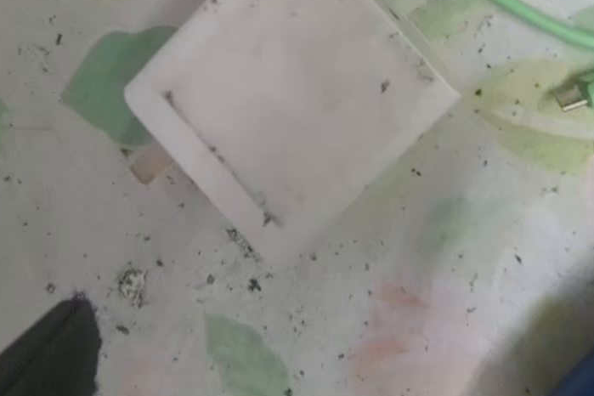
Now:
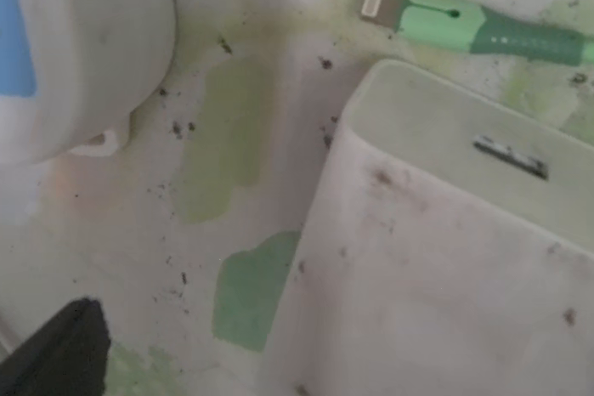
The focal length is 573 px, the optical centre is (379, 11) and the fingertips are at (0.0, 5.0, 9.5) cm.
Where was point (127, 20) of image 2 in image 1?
out of view
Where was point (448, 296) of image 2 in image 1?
[312, 48]
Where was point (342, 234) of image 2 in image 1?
out of view
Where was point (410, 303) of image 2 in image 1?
[283, 46]
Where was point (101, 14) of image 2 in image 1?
out of view
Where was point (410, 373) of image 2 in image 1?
[261, 100]
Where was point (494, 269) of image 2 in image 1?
[350, 38]
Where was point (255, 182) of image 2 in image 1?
out of view
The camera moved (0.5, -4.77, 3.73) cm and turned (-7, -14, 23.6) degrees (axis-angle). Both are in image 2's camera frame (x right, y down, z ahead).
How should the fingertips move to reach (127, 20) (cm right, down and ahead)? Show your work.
In image 1: out of view, so can't triangulate
Depth by eye ~ 10.6 cm
Right of the camera = (x - centre x) * depth / focal length = (127 - 379) * 10.6 / 573 = -4.7 cm
Down from the camera = (y - centre y) * depth / focal length = (20 - 11) * 10.6 / 573 = 0.2 cm
From the fingertips = (right, down, depth) - fingertips = (-4.7, 0.2, 10.6) - (0.0, 5.0, 9.5) = (-4.7, -4.8, 1.1) cm
Would closing now pinch that exact spot? no
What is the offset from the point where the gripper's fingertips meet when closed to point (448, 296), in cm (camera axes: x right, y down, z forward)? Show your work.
In image 1: (312, 48)
Lens distortion: small
Corrected for the turn = (312, 48) rotated by (7, 14, -23.6) degrees = (455, -25)
Shift in y = -25 - 296 = -321 px
Pixels from centre = -25 - 11 = -36 px
Depth = (focal length * move down - pixels from centre * move ahead) / shift = (573 * (-4.77) - (-36) * 3.73) / (-321) = (-2733.21 - (-134.28)) / (-321) = -2598.93 / (-321) = 8.1 cm
Right of the camera ~ 1.0 cm
Down from the camera ~ 3.8 cm
From the fingertips = (right, down, depth) - fingertips = (1.0, 3.8, 8.1) - (0.0, 5.0, 9.5) = (1.0, -1.2, -1.4) cm
Would closing now pinch that exact spot? maybe
